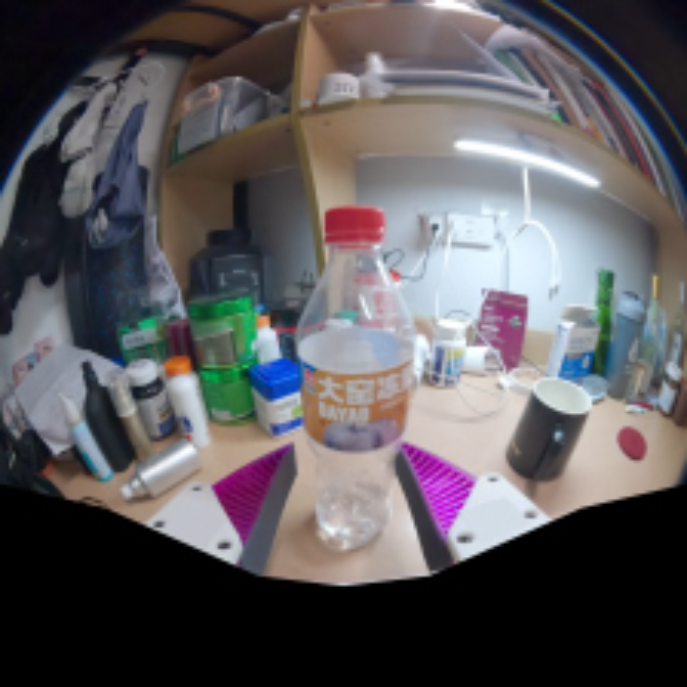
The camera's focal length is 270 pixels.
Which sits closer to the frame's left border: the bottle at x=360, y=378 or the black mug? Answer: the bottle
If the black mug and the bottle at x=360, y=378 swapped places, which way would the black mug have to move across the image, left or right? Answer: left
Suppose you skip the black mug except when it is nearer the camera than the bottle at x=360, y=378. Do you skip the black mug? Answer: yes
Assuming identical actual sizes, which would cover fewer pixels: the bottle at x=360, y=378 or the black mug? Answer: the black mug
